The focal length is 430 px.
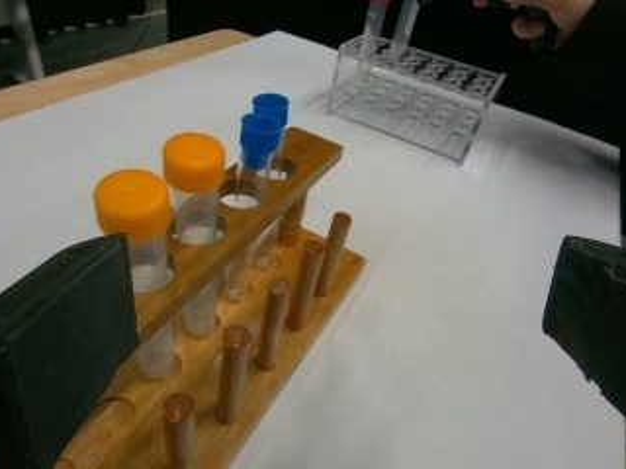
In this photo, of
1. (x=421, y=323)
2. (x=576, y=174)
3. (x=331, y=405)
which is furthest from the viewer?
(x=576, y=174)

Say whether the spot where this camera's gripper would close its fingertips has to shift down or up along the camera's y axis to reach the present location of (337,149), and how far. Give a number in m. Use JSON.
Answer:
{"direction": "up", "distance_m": 0.055}

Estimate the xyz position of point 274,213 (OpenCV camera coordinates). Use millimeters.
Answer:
(-17, -9, 192)

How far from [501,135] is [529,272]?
23.6 cm

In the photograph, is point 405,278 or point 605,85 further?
point 605,85

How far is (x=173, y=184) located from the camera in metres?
0.14

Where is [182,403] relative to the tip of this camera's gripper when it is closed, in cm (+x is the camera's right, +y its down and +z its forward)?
(-4.6, 4.5, 1.7)

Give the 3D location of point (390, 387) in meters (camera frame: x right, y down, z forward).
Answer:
(0.041, 0.082, 0.227)

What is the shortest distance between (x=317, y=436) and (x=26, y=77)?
6.418ft

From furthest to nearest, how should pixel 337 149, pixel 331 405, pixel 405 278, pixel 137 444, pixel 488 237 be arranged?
pixel 488 237
pixel 405 278
pixel 337 149
pixel 331 405
pixel 137 444

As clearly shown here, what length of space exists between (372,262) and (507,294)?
0.314 feet

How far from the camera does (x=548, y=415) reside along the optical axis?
0.23 metres

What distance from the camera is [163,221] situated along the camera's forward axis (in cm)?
12.3

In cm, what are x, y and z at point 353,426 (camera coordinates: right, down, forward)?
(1.9, 9.4, 20.8)

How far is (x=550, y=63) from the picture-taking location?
41.2 centimetres

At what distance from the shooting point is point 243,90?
18.95 inches

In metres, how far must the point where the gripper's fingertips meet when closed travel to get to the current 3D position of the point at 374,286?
0.17

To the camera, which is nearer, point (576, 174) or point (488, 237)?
point (488, 237)

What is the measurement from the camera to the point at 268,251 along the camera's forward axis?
261 mm

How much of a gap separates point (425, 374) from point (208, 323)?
122mm

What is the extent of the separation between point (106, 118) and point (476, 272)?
0.35 meters

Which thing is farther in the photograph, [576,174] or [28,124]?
[576,174]

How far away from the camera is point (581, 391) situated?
0.806 ft

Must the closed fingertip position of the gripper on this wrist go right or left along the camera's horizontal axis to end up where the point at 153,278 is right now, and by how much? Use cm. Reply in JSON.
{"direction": "left", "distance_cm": 5.9}

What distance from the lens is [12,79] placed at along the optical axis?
1.66 metres

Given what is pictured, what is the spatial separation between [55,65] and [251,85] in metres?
1.79

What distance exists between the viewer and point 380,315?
0.867 ft
